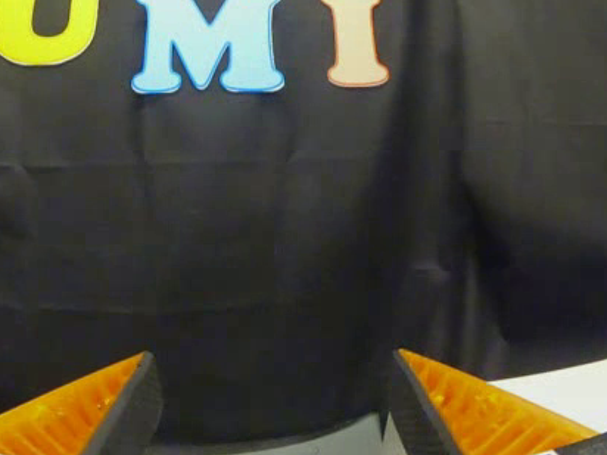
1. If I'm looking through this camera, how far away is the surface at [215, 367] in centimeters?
115.3 centimeters
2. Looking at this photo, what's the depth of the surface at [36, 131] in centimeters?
97.6 centimeters
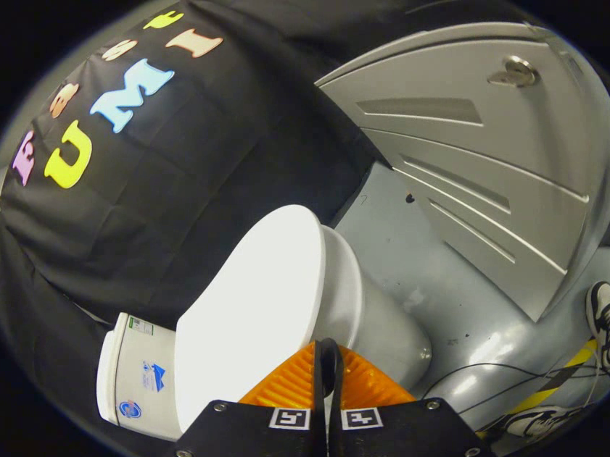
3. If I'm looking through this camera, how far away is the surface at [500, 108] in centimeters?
8.4 centimeters
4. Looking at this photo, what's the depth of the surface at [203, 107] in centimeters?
77.0 centimeters
